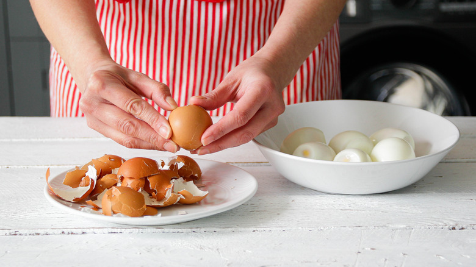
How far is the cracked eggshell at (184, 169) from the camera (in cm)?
73.4
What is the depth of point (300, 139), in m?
0.820
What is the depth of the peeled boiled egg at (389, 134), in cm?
82.3
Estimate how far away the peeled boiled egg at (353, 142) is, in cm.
80.2
